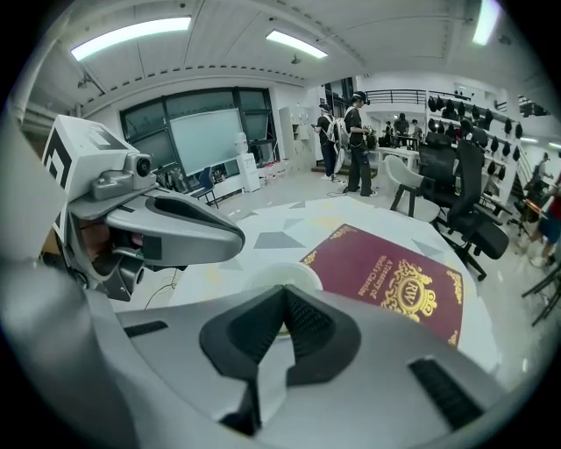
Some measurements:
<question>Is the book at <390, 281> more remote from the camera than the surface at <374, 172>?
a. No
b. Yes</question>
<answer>a</answer>
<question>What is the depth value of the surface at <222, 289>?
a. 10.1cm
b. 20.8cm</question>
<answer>b</answer>
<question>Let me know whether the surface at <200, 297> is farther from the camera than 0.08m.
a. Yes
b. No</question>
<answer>a</answer>
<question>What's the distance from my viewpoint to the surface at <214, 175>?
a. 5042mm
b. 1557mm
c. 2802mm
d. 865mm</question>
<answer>c</answer>
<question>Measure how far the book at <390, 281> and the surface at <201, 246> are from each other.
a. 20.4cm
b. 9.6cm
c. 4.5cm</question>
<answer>a</answer>
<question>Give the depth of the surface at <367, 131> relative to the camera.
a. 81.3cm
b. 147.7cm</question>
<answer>b</answer>
